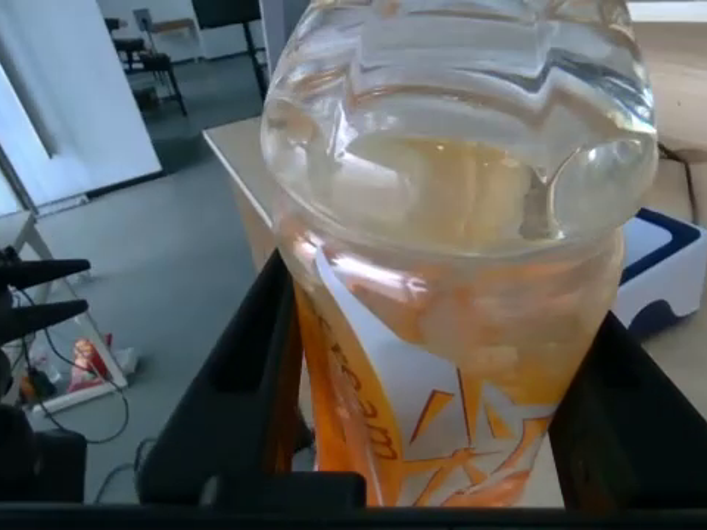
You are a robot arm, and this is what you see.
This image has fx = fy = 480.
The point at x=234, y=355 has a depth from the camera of 8.8cm.
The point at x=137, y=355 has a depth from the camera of 218.5cm.
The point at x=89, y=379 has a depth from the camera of 204.0cm.
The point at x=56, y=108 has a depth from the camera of 354.5cm.
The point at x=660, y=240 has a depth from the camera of 32.1cm.
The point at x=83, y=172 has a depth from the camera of 374.5cm.
